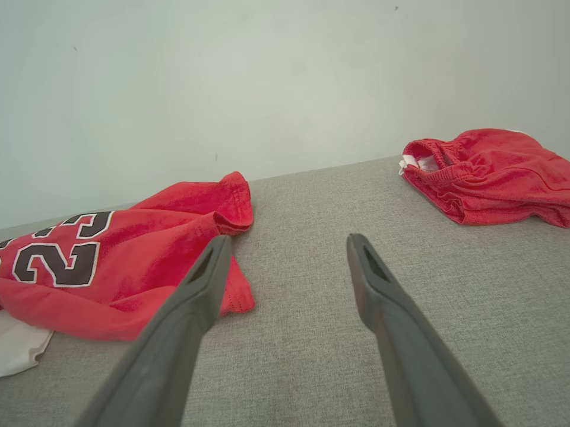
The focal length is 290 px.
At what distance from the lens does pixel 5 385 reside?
203mm

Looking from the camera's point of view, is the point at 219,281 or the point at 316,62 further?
the point at 316,62

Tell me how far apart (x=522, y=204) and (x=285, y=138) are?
448 millimetres

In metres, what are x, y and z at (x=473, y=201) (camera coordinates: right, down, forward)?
(0.168, -0.011, 0.252)

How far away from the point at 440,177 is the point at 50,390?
0.357m

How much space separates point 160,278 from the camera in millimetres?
243

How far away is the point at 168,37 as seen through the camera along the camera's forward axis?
0.537 metres

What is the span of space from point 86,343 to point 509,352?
0.973 ft

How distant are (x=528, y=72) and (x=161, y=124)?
28.44 inches

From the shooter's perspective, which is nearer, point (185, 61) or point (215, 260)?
point (215, 260)

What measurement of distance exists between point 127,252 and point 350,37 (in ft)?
1.674

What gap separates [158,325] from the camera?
0.070 m

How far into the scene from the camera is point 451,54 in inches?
21.11

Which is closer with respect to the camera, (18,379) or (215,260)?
(215,260)

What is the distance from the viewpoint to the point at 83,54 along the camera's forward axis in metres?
0.550

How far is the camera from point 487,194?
0.246 meters

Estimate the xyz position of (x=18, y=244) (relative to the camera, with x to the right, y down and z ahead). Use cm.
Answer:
(-26.6, 3.1, 29.1)

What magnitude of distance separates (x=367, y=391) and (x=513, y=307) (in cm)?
11.7

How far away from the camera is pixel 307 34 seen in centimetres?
53.2

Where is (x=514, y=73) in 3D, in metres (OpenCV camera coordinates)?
(0.439, -0.271, 0.542)

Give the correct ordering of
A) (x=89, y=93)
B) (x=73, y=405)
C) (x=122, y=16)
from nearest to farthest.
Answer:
(x=73, y=405), (x=122, y=16), (x=89, y=93)

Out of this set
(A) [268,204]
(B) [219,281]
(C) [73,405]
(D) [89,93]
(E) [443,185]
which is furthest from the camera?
(D) [89,93]

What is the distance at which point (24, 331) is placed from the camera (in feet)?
0.795
